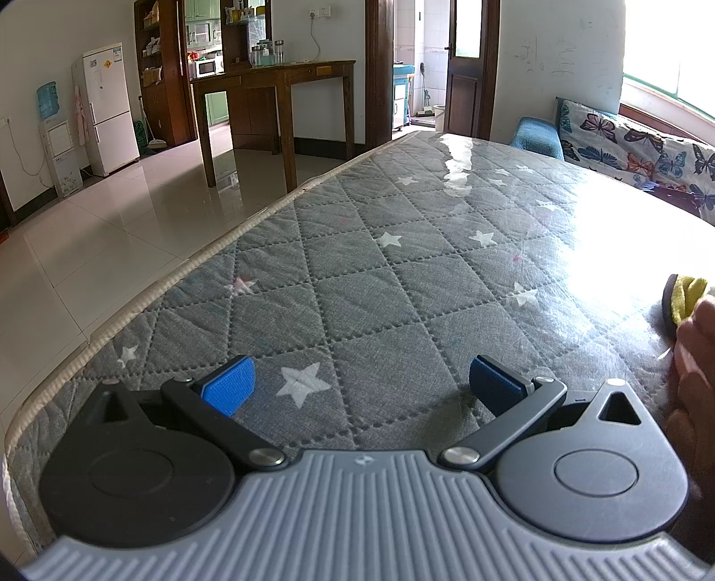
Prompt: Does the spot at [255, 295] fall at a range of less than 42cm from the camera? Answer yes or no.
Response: Yes

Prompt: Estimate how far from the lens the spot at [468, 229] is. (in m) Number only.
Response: 0.287

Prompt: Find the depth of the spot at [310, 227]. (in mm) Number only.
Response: 293

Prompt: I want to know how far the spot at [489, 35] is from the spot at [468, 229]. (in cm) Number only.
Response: 206.4

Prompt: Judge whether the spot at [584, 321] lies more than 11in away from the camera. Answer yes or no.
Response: No

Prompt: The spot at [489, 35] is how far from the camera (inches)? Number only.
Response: 60.7

